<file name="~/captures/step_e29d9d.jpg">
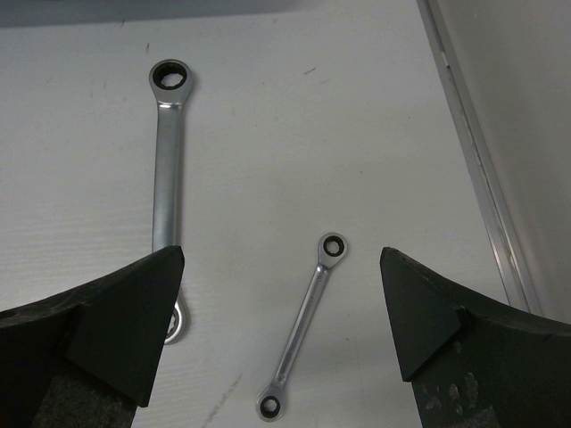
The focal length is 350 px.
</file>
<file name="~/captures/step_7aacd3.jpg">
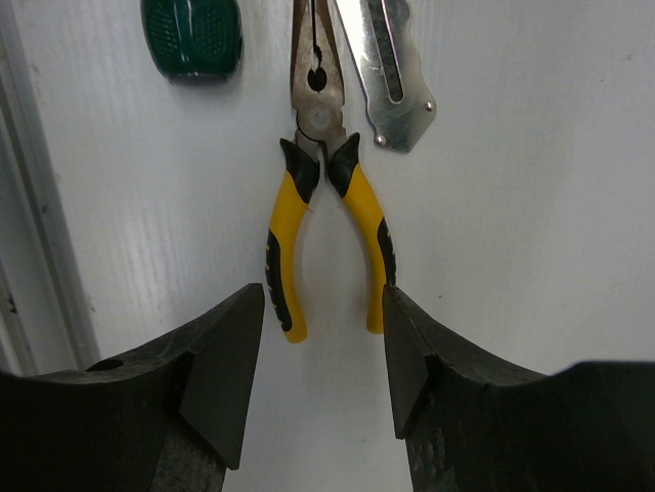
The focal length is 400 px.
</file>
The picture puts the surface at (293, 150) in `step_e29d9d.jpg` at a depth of 29.5 cm.
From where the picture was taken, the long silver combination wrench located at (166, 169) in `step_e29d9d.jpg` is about 27.8 cm away.
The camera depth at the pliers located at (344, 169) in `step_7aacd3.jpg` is 17.0 cm.
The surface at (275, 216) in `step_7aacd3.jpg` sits 17.6 cm from the camera.
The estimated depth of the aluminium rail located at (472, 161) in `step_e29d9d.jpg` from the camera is 31.3 cm.
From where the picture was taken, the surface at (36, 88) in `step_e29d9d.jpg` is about 29.3 cm away.
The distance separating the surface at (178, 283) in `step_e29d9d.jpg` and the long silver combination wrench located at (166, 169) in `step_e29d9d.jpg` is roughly 15.6 cm.
